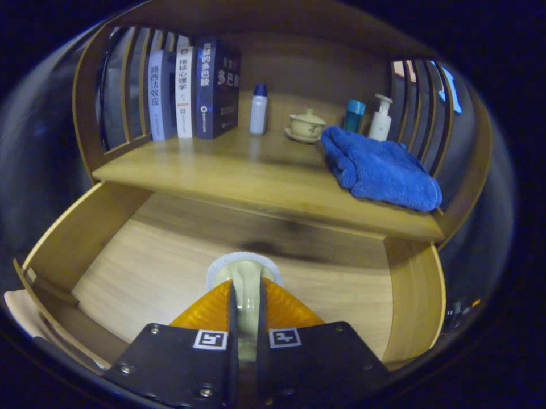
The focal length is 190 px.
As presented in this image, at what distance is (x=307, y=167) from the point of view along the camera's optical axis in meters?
0.263

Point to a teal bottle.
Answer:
(354, 115)

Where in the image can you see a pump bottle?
(381,117)

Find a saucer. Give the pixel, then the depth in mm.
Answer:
(301, 138), 358 mm

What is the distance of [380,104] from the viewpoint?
12.00 inches

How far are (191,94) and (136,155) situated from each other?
0.550 feet

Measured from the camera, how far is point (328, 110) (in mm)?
403

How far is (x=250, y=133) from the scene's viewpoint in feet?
1.257

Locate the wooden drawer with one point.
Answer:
[408,295]

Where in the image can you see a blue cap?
(261, 90)

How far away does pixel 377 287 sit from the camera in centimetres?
23.1

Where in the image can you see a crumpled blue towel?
(380, 169)

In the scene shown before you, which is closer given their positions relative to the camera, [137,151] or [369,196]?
[369,196]

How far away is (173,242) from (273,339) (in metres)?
0.245

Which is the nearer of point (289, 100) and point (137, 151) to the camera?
point (137, 151)

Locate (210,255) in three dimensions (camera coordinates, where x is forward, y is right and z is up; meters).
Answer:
(0.242, -0.087, -0.083)

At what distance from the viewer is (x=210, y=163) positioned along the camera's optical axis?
0.770ft

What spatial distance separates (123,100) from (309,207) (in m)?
0.352

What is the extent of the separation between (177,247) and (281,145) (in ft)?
0.899

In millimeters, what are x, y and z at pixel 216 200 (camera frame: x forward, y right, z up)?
(181, -57, 5)

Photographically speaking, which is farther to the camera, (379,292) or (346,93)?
(346,93)

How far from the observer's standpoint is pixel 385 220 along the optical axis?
7.27 inches

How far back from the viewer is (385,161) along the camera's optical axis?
20.6 cm
